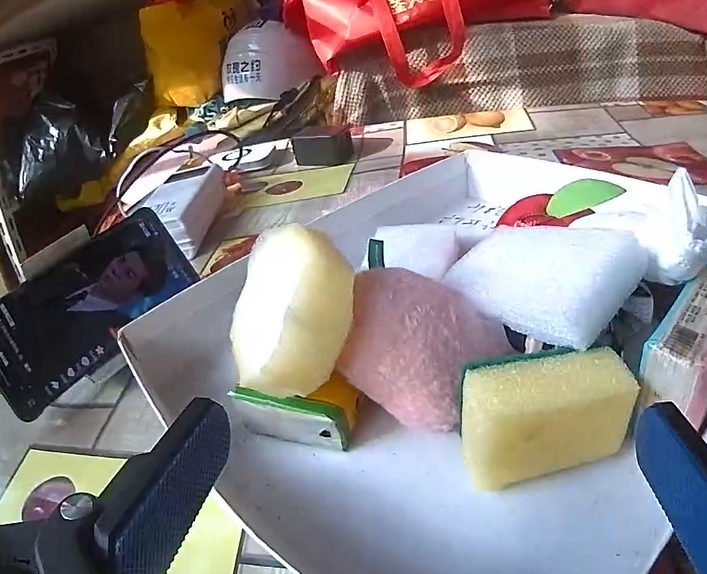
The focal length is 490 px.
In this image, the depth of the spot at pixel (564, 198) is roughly 9.7 inches.
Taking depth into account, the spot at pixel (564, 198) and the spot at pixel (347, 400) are 6.2 inches apart.
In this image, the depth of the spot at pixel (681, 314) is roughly 6.0 inches.
